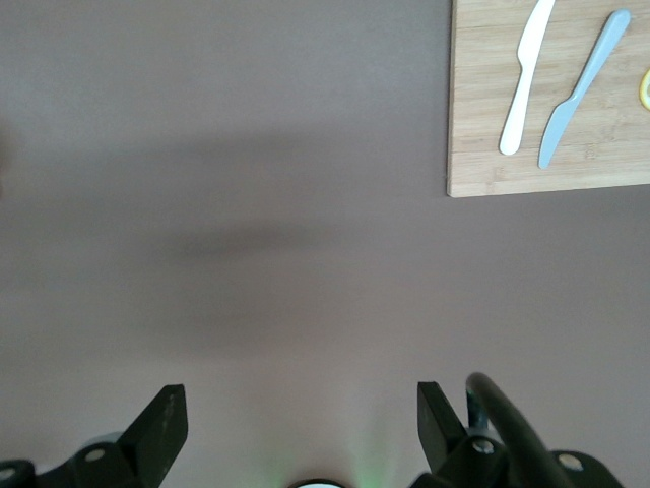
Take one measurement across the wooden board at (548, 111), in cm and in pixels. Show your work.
Physical size ≈ 18.4 cm
Edge pixels: (548, 24), (548, 190)
Size in pixels = 190 − 24 = 166 px
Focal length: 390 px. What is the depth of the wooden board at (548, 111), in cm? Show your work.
Distance = focal length × physical size ÷ size in pixels = 390 × 18.4 ÷ 166 = 43.2 cm
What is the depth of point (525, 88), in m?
0.440
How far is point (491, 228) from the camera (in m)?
0.509
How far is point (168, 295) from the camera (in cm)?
53.5
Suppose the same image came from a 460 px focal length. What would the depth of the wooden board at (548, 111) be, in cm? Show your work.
Distance = focal length × physical size ÷ size in pixels = 460 × 18.4 ÷ 166 = 51.0 cm
